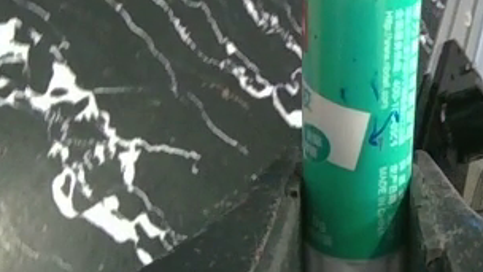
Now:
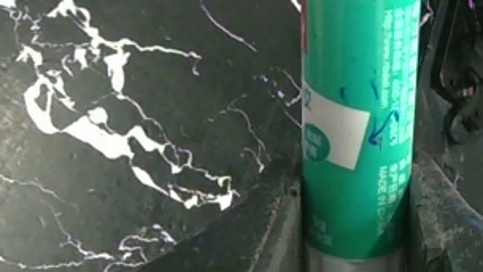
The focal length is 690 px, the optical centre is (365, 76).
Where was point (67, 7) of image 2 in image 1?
[91, 111]
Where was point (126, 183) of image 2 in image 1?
[130, 263]
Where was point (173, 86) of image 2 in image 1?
[176, 181]
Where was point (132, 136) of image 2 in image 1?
[138, 222]
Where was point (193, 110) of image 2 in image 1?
[191, 202]
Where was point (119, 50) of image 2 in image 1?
[132, 148]
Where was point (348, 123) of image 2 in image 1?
moved
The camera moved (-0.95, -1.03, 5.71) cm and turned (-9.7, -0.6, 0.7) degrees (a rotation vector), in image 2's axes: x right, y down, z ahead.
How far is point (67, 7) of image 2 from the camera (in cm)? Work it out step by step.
In image 1: (91, 111)
Lens distortion: small
Corrected for the turn = (91, 111) rotated by (9.7, 0.6, -0.7) degrees = (98, -3)
Parallax in x = 98 − 67 = 31 px
Pixels from centre = 98 − 365 = -267 px
Depth = (focal length × move right − pixels from centre × move ahead) / parallax = (690 × (-0.95) − (-267) × 5.71) / 31 = (-655.5 − (-1524.57)) / 31 = 869.07 / 31 = 28.0 cm
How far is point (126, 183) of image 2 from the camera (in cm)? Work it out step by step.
In image 1: (130, 263)
Lens distortion: small
Corrected for the turn = (130, 263) rotated by (9.7, 0.6, -0.7) degrees = (147, 144)
Parallax in y = 144 − 183 = -39 px
Pixels from centre = 144 − 76 = 68 px
Depth = (focal length × move down − pixels from centre × move ahead) / parallax = (690 × (-1.03) − 68 × 5.71) / (-39) = (-710.7 − 388.28) / (-39) = -1098.98 / (-39) = 28.2 cm
